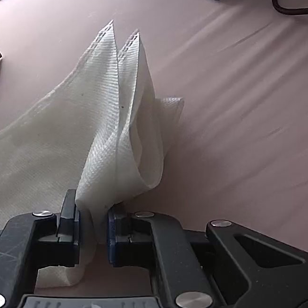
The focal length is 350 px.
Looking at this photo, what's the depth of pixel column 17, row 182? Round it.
Somewhere near 18 centimetres.

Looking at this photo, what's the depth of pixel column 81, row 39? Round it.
Somewhere near 32 centimetres.

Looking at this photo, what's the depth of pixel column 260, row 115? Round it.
Somewhere near 17 centimetres.

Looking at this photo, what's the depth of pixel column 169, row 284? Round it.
Somewhere near 7 centimetres.

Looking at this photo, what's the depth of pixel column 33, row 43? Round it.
Somewhere near 38 centimetres.

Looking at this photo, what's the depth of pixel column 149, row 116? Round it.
Somewhere near 14 centimetres.

